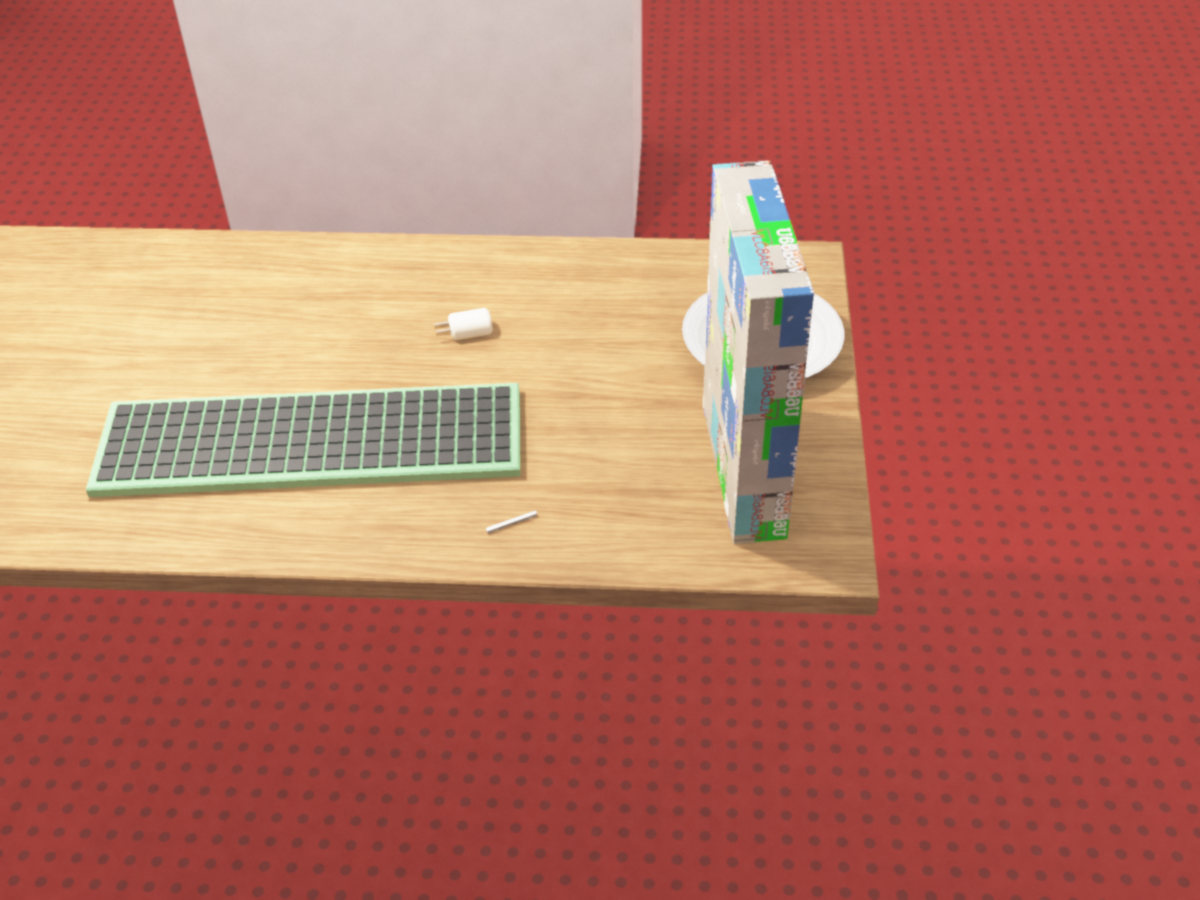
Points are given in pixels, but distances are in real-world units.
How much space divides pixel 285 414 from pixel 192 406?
10.2cm

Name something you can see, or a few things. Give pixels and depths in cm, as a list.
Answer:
- charger [466, 324]: 156.3 cm

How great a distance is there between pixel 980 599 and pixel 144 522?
140.5cm

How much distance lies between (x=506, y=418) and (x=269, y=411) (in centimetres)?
25.0

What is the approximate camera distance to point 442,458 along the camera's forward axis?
1.422 m

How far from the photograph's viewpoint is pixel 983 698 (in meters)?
2.152

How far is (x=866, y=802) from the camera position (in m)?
2.029

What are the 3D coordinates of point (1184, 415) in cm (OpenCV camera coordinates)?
(107.2, -6.3, 258.3)

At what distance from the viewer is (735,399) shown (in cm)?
126.5

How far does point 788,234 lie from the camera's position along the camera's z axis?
1203 mm

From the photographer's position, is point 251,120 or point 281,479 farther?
point 251,120

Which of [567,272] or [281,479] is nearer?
[281,479]

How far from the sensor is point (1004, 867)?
6.404ft

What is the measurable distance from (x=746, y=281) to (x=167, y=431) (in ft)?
2.144

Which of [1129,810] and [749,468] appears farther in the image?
[1129,810]

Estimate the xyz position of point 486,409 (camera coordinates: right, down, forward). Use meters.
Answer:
(-0.119, -0.042, 1.472)

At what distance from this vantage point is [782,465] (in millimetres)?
1284

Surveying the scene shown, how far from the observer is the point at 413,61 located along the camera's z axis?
2708 millimetres
